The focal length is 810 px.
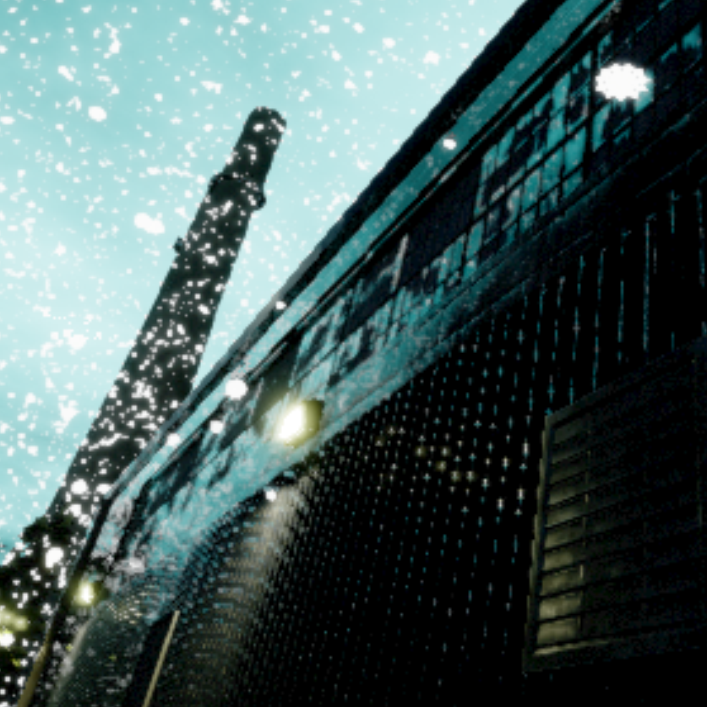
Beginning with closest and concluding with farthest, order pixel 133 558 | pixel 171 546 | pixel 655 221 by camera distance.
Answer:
pixel 655 221 → pixel 171 546 → pixel 133 558

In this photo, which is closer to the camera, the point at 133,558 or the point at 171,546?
the point at 171,546

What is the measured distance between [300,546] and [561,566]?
3338mm

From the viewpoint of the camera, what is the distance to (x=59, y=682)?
48.8 feet

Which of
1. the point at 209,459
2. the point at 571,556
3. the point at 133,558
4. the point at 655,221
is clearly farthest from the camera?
the point at 133,558

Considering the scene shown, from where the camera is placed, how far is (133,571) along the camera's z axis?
1274cm

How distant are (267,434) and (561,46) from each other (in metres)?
5.48

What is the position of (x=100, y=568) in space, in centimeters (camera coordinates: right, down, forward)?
(-417, 356, 1626)

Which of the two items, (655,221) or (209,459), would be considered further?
(209,459)

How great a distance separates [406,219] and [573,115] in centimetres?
250

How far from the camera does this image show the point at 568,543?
314 centimetres

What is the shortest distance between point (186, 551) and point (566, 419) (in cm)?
721

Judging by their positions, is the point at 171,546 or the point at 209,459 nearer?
the point at 171,546

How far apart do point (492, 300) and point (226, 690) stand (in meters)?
3.63

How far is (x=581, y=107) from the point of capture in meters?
4.77

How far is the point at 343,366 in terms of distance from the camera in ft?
24.7

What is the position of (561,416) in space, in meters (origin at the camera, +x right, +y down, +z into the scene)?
(0.90, 0.26, 3.45)

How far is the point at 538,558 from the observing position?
129 inches

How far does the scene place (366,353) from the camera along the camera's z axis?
278 inches

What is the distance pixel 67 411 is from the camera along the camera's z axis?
1107cm

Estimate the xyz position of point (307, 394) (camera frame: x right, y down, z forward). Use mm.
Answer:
(-362, 338, 8314)

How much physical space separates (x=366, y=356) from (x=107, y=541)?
11.4 meters

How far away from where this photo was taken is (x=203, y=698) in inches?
277
